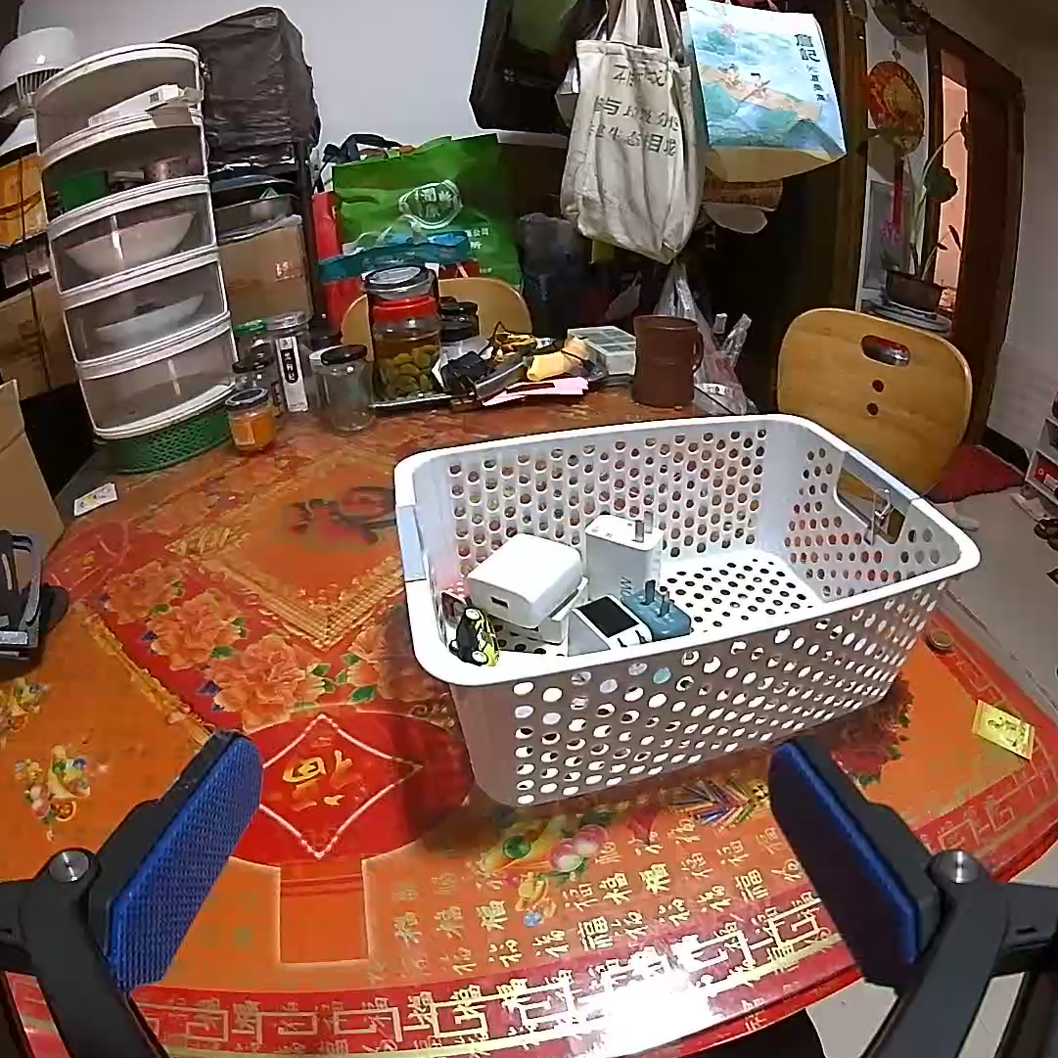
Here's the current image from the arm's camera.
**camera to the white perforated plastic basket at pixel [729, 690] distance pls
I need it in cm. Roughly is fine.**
Close to 26 cm.

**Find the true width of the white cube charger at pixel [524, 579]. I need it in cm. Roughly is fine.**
About 7 cm, judging by the image.

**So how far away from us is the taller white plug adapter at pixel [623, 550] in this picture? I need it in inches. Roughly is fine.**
Somewhere near 16 in.

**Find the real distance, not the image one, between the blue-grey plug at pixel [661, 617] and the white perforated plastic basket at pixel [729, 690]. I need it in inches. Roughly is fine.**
4 in or so.

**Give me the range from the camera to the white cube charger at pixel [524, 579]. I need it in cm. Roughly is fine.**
That's 37 cm.

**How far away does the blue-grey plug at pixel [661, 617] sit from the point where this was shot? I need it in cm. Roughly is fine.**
The blue-grey plug at pixel [661, 617] sits about 35 cm away.

